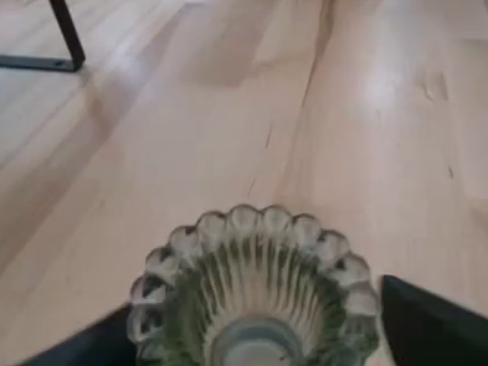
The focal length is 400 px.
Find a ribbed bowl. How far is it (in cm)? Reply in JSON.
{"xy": [257, 303], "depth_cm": 8.2}
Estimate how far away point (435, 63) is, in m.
0.295
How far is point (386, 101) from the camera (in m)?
0.263
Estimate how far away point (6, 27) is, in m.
0.374
